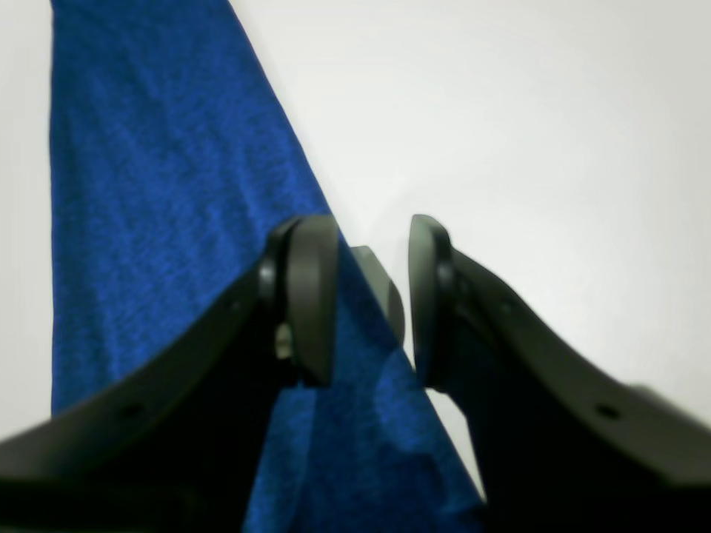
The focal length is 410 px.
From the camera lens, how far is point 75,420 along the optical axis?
0.182ft

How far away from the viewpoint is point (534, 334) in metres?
0.068

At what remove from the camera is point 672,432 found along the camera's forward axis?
0.046 meters

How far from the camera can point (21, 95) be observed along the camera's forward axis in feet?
0.731

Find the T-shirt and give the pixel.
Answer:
(141,184)

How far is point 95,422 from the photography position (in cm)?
5.5

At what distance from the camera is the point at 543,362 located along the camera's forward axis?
0.200 ft

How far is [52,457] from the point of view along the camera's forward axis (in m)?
0.048
